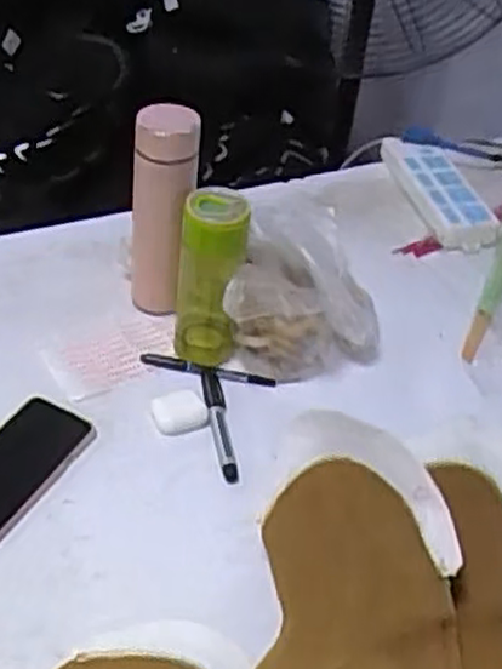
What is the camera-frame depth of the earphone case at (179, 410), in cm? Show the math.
Edges: (150, 413), (208, 413)
Actual size across the line of sight ≈ 5.7 cm
Size in the image = 208 - 150 = 58 px
Focal length ≈ 900 px
Depth = focal length × actual size / size in the image = 900 × 5.7 / 58 = 88.4 cm
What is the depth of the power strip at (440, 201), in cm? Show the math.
Edges: (390, 137), (478, 249)
Actual size across the line of sight ≈ 19.0 cm
Size in the image = √((478 - 390)² + (249 - 137)²) = 142 px
Depth = focal length × actual size / size in the image = 900 × 19.0 / 142 = 120.4 cm
